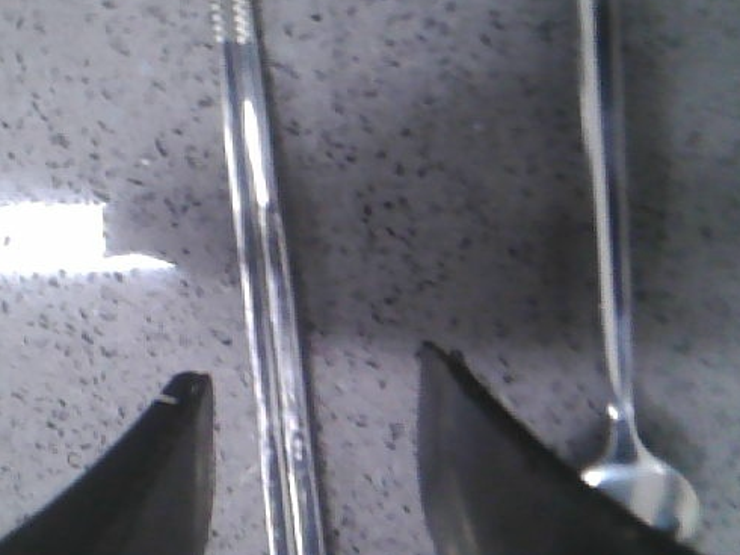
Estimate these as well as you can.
How far must the jaws travel forward to reach the level of the slim spoon seen at (612, 221), in millimeters? No need to be exact. Answer in a sentence. Depth-wise, along the approach, the slim spoon seen at (612, 221) lies in front of the fingers by 54 millimetres.
How far to the side of the end effector does the slim spoon seen at (612, 221) lie, in millimeters? No need to be exact. Answer in a sentence. To be in line with the slim spoon seen at (612, 221), the fingertips should slide 63 millimetres right.
Lateral offset, tool tip to the long flat silver chopsticks seen at (257, 253), in millimeters? No need to be exact. Answer in a sentence. In the left-right direction, the long flat silver chopsticks seen at (257, 253) is displaced from the claw by 14 millimetres left.
Is the slim spoon seen at (612, 221) higher or lower than the gripper's aim point in the wrist camera, and by what distance, in millimeters? No need to be exact. Answer in a sentence. Looking through the wrist camera, the vertical separation between the gripper's forward line and the slim spoon seen at (612, 221) is 14 millimetres up.
